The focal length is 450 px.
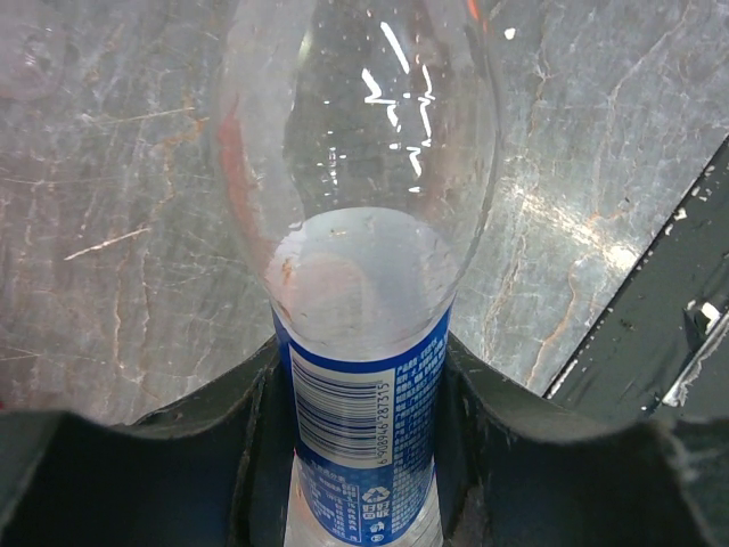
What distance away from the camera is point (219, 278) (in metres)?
0.311

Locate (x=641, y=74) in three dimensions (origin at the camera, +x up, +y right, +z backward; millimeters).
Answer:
(126, 171, -279)

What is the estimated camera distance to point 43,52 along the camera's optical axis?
12.21 inches

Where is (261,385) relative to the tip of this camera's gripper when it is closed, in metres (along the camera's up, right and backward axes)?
(-0.004, -0.021, 0.056)

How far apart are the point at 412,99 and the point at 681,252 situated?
0.656 feet

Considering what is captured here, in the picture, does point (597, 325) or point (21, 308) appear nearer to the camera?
point (597, 325)

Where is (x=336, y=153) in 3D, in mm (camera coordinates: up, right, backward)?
(82, -23, -300)

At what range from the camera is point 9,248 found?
32.2 centimetres

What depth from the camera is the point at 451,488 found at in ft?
0.347

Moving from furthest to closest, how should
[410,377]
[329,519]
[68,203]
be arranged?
[68,203], [329,519], [410,377]

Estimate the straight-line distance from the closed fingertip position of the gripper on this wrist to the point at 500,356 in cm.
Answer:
17.7

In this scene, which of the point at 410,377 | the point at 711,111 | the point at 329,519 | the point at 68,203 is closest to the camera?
the point at 410,377

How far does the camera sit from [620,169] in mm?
284

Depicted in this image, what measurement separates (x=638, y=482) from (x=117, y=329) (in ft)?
1.143

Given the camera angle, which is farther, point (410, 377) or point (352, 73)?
point (352, 73)

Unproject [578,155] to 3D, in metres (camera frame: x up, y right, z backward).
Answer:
(0.077, 0.133, -0.286)

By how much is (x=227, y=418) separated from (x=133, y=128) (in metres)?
0.301

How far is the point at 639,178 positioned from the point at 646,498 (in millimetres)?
296

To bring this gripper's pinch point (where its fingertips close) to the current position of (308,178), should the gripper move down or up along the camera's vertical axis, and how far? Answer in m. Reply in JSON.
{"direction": "up", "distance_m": 0.085}

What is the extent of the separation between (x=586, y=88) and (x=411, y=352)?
10.57 inches

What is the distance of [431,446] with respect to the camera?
0.118 metres

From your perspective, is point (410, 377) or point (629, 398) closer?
point (410, 377)

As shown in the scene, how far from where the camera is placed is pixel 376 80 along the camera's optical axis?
29.6 centimetres

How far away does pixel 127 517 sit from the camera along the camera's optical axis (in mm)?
44

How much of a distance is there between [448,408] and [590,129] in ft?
0.811

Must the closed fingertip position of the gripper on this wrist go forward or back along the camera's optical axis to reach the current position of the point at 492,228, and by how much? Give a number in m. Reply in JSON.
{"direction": "forward", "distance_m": 0.144}

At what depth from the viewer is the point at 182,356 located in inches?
12.49
